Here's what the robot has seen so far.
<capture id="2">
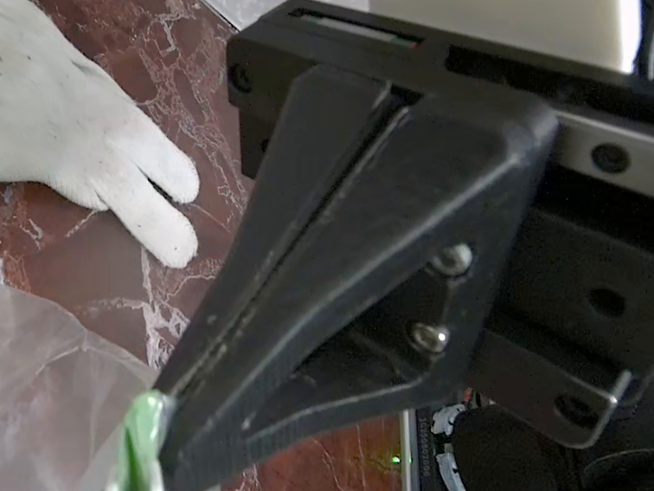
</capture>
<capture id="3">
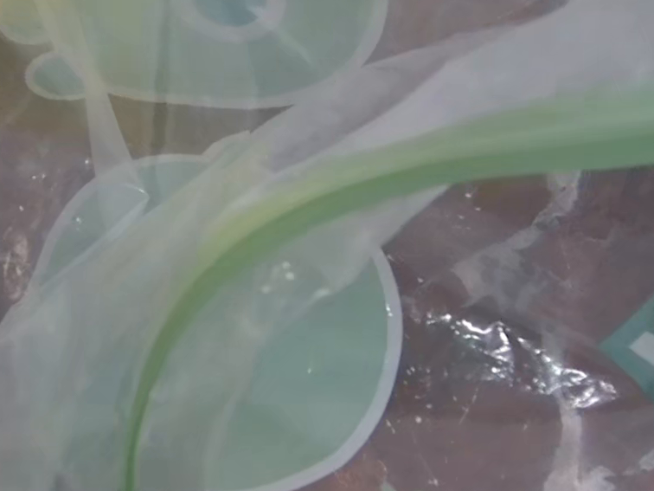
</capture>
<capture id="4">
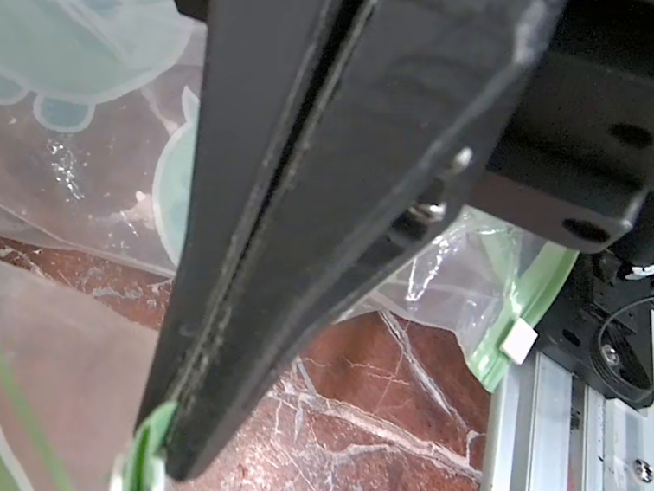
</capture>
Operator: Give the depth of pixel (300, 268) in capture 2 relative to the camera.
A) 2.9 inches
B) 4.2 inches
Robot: B
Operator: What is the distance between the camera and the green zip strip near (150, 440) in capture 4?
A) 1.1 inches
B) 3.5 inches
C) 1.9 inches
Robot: B
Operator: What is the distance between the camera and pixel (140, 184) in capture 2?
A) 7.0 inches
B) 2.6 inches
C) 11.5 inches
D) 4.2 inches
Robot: C
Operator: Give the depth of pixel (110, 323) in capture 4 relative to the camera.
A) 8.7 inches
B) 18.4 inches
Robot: A
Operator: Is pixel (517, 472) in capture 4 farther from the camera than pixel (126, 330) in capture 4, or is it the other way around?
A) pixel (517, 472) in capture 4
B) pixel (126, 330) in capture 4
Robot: A
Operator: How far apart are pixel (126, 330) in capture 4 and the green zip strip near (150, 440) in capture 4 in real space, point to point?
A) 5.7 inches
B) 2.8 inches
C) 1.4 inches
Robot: A
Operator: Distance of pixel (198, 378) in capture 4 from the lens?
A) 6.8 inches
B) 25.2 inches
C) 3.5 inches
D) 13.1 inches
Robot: C
